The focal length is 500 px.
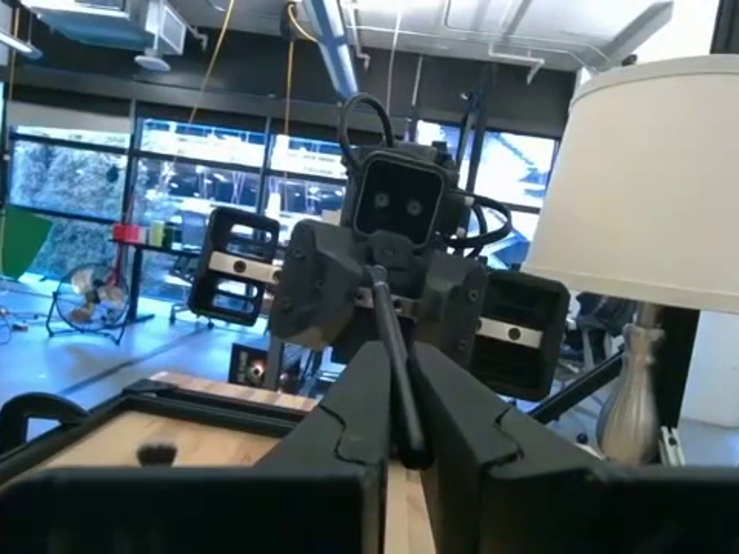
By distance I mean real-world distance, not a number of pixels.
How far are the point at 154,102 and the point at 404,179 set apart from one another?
4.739m

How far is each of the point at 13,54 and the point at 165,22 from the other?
1.508m

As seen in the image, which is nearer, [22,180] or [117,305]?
[117,305]

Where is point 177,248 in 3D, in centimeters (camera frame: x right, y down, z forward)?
(-148.3, -22.0, 380.6)

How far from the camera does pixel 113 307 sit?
11.997 feet

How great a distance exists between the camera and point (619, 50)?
146.26 inches

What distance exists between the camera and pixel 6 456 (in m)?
0.506

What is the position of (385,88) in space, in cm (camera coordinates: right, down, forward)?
(13.2, -159.4, 422.6)

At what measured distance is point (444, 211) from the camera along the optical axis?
0.276m

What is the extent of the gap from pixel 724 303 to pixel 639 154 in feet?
0.461

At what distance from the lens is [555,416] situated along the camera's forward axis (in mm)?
677

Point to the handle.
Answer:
[388, 325]

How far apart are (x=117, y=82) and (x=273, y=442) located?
465.4cm

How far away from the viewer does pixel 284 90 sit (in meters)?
4.312

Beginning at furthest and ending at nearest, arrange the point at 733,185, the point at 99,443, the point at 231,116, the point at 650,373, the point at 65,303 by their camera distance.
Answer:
the point at 231,116 → the point at 65,303 → the point at 99,443 → the point at 650,373 → the point at 733,185

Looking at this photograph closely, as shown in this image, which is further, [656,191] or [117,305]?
[117,305]

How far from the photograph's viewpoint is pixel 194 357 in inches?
136.77

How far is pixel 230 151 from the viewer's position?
432.3 cm
